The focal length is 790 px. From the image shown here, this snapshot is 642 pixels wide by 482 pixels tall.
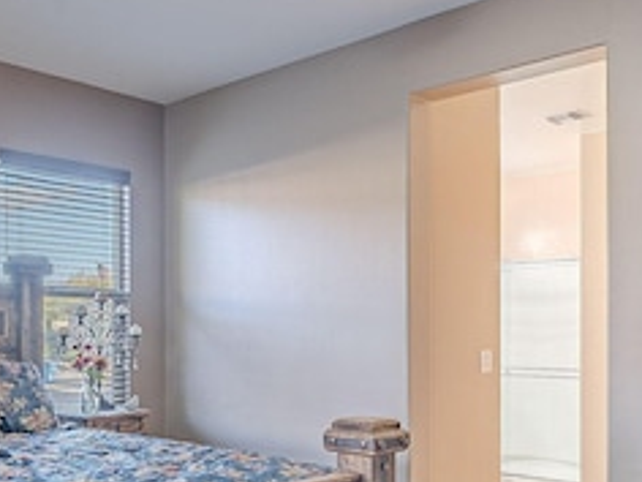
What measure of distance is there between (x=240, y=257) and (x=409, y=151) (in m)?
1.26

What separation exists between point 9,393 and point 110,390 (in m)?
1.36

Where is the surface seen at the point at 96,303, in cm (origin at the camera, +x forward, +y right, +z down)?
(461, -136, 38)

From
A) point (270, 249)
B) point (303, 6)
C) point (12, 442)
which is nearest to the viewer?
point (12, 442)

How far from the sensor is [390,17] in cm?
404

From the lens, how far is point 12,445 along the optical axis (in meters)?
2.96

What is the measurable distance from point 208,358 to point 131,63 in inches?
71.1

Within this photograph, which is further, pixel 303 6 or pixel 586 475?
pixel 586 475

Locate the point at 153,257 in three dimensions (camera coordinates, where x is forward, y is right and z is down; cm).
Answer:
(513, -112, 11)

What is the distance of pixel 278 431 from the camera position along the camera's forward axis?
4.46 m

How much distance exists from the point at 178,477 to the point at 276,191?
99.8 inches

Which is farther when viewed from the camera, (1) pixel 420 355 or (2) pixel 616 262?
(1) pixel 420 355

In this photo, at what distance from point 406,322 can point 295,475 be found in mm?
1657

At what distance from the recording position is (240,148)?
4839 mm

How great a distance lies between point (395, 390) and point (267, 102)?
6.10 feet

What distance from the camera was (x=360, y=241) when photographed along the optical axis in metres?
4.22

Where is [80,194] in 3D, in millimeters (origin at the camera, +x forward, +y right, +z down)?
(4759, -1494, -281)

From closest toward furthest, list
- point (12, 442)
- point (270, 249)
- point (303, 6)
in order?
point (12, 442)
point (303, 6)
point (270, 249)

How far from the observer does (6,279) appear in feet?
13.8

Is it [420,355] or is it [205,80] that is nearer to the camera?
[420,355]

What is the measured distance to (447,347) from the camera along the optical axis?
4.33m

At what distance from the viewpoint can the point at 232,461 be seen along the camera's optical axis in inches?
101

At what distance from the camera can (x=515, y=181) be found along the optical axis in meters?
7.41
